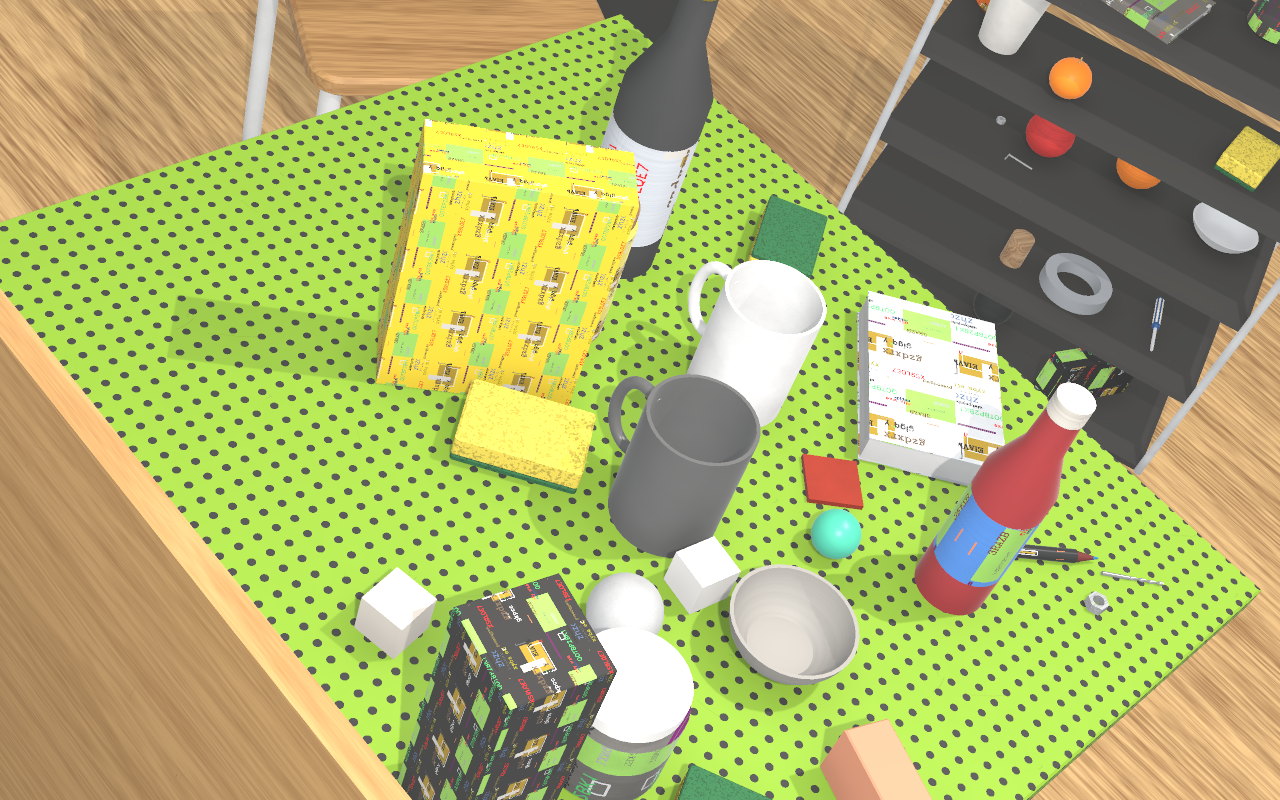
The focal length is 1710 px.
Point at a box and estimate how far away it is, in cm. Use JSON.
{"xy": [503, 261], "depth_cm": 126.0}
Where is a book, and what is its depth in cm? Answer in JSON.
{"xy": [926, 389], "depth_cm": 147.4}
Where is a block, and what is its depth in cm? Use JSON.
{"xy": [701, 575], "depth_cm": 126.5}
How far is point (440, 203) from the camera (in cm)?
121.3
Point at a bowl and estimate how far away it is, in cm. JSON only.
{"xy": [792, 625], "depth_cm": 129.8}
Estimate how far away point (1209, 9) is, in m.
2.419
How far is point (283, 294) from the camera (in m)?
1.389
